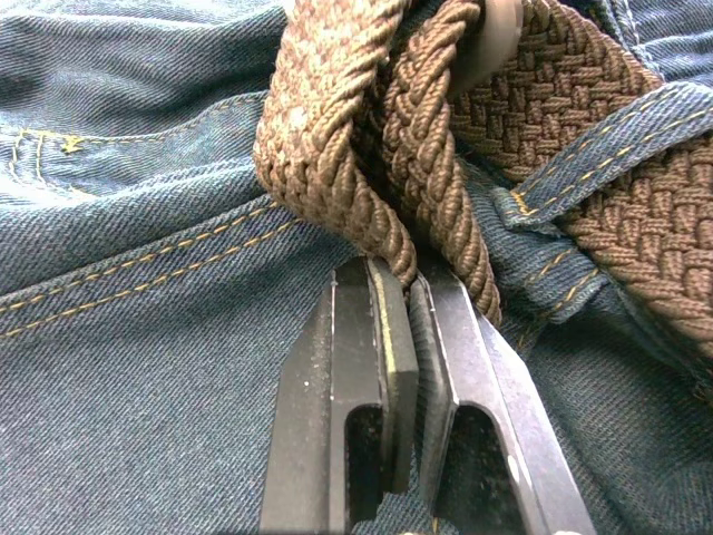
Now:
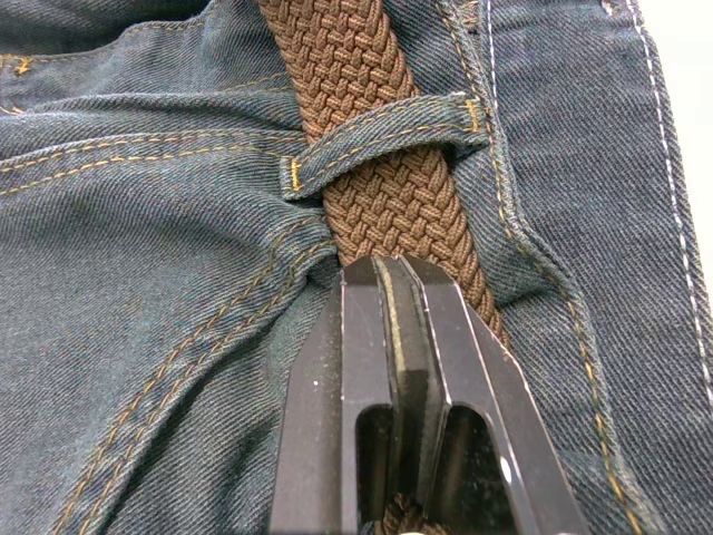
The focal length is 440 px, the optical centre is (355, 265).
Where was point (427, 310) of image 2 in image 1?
moved
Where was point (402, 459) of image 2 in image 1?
on the gripper
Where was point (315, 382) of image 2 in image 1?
on the gripper
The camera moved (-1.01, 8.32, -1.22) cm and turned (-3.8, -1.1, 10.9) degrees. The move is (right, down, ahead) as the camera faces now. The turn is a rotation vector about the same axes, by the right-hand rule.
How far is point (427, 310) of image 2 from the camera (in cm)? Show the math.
Match in image 1: it moved, so can't triangulate
Depth ≈ 6.8 cm
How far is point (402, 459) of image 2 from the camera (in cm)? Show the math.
Match in image 1: it moves with the camera, so can't triangulate
Depth ≈ 6.5 cm
